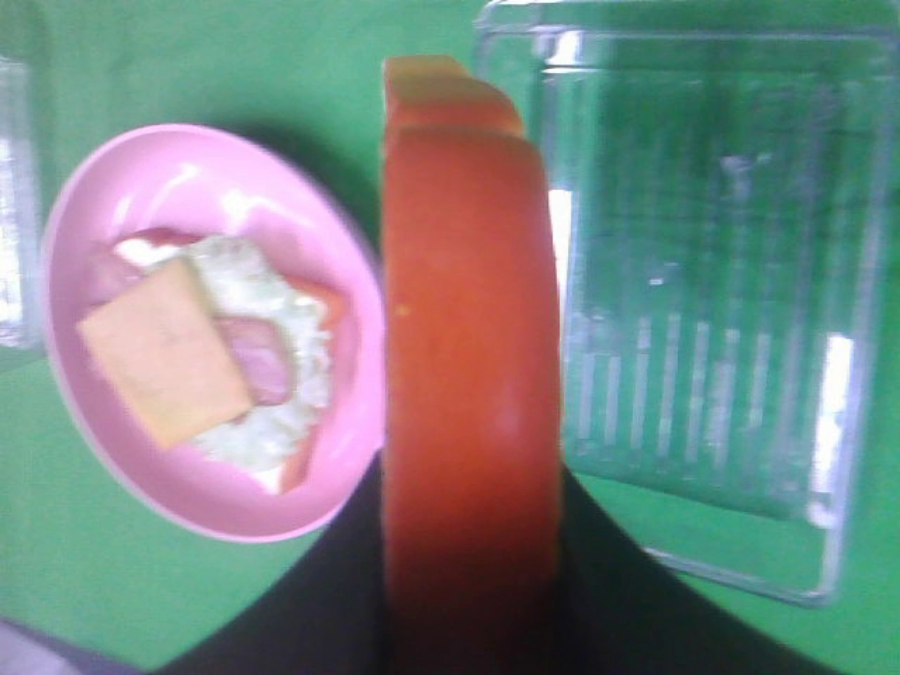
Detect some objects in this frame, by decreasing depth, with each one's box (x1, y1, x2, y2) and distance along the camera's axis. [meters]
clear plastic container: [0, 56, 41, 371], 0.413 m
pink meat slice: [84, 246, 143, 308], 0.364 m
pink bowl: [42, 124, 384, 543], 0.356 m
beige bread slice: [77, 259, 253, 449], 0.348 m
pink meat slice: [217, 316, 294, 405], 0.332 m
clear plastic container: [477, 1, 897, 605], 0.271 m

